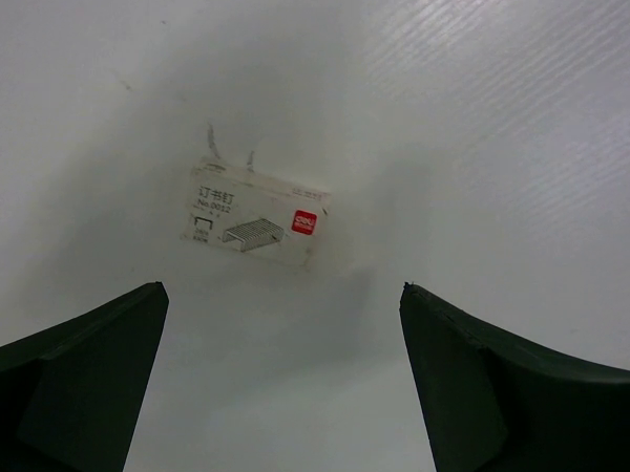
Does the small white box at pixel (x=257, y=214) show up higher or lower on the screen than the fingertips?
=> Higher.
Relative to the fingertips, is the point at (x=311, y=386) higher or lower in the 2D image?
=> Lower.
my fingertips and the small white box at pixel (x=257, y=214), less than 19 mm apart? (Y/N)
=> N.
